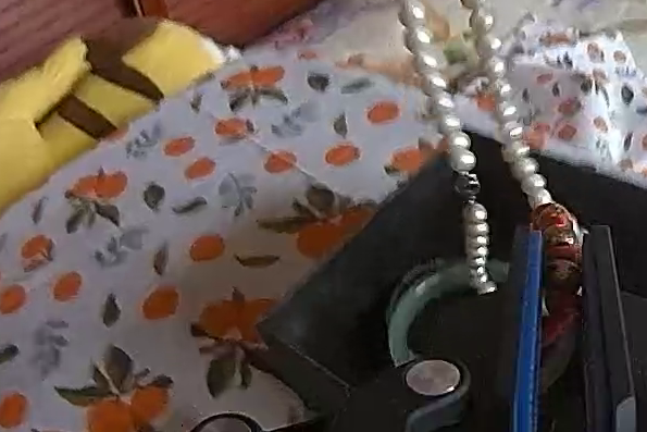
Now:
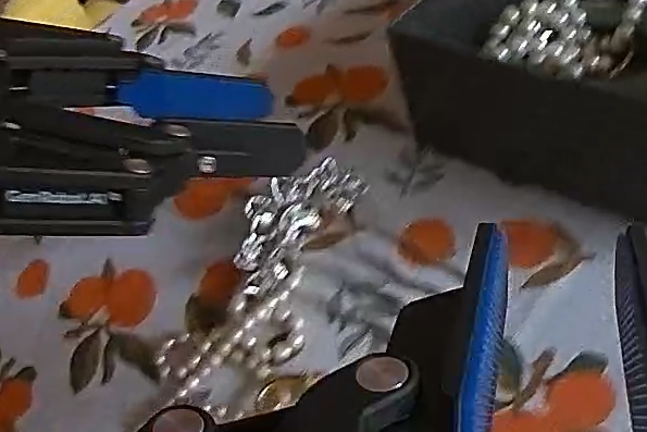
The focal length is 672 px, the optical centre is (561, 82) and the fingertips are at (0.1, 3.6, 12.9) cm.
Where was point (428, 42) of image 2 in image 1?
[296, 352]
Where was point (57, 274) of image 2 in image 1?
out of view
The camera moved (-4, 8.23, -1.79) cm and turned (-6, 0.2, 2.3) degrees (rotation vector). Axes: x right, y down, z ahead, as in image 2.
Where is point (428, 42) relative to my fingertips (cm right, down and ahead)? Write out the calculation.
Same point in image 1: (296, 352)
Lens distortion: too large to triangulate
Depth ≈ 21.6 cm
Right of the camera = (x - centre x) · depth / focal length = (428 - 561) · 21.6 / 672 = -4.3 cm
Down from the camera = (y - centre y) · depth / focal length = (42 - 82) · 21.6 / 672 = -1.3 cm
From the fingertips = (right, down, depth) - fingertips = (-4.3, -1.3, 21.6) - (0.1, 3.6, 12.9) = (-4.4, -4.9, 8.7) cm
Between the fingers? no
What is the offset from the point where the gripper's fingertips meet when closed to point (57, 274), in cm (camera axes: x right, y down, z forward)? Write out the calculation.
Same point in image 1: out of view, so can't triangulate
Depth ≈ 20.7 cm
Right of the camera ≈ -20.5 cm
Down from the camera ≈ 7.8 cm
From the fingertips = (right, down, depth) - fingertips = (-20.5, 7.8, 20.7) - (0.1, 3.6, 12.9) = (-20.6, 4.2, 7.8) cm
Between the fingers? no
